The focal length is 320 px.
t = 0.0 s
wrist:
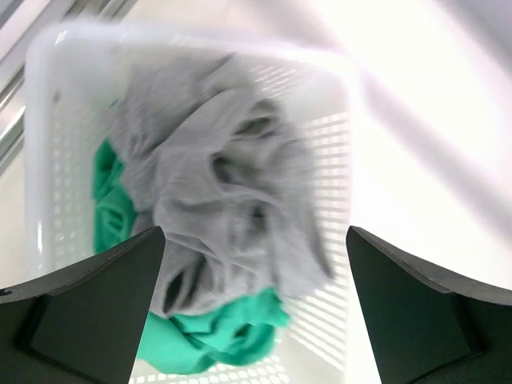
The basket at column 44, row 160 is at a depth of 22.1 cm.
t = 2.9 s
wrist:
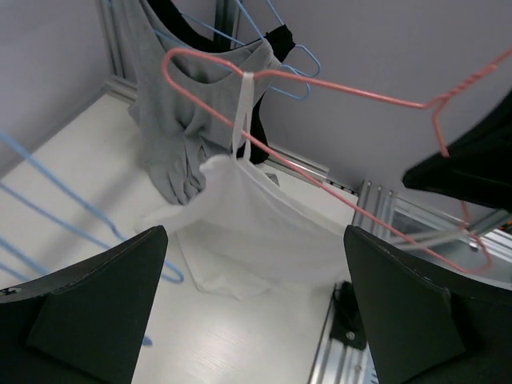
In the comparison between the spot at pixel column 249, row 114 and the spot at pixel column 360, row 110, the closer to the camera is the spot at pixel column 249, row 114.
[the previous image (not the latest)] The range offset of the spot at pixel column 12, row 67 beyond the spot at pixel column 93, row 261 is 19.0 cm.
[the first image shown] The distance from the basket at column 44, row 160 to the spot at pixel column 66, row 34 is 9.3 cm.
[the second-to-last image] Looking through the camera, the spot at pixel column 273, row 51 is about 27.3 cm away.
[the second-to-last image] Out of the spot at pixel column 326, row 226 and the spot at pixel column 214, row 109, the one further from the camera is the spot at pixel column 326, row 226.
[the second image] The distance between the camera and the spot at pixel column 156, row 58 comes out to 52.2 cm.
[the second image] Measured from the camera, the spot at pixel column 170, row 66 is 53.1 cm away.
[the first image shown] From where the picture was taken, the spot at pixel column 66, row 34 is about 22.7 cm away.
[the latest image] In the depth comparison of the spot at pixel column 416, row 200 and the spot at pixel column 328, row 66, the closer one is the spot at pixel column 328, row 66.
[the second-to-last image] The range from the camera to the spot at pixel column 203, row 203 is 20.0 cm.
